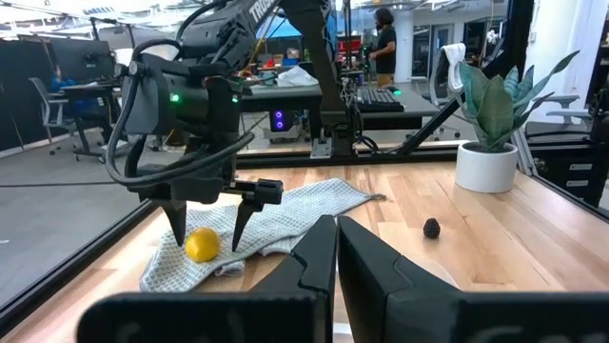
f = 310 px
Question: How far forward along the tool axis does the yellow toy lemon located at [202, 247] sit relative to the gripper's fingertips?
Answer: Approx. 242 millimetres.

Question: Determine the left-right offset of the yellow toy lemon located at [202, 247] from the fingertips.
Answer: 146 millimetres left.

